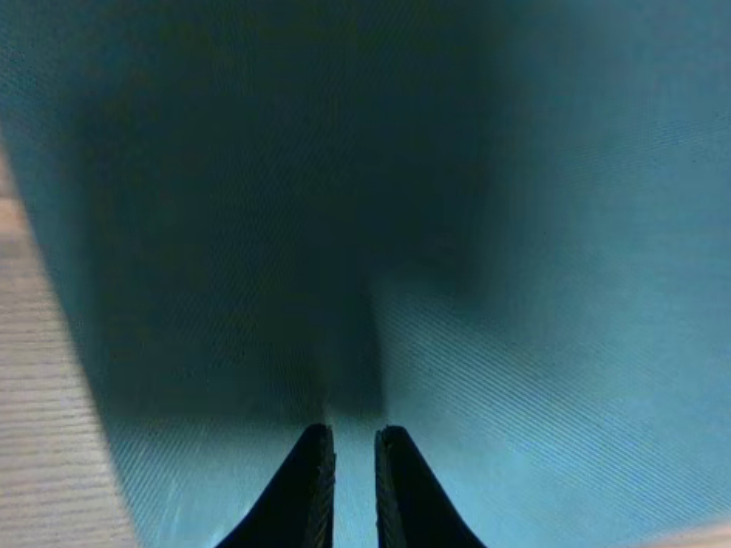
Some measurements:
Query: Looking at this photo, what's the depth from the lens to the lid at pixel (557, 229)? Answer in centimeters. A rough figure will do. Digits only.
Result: 17
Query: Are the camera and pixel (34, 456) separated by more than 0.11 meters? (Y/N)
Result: Y
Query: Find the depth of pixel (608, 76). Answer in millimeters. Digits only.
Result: 162
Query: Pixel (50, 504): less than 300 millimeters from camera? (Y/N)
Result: Y
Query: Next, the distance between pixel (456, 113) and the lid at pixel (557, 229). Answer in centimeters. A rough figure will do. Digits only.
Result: 5
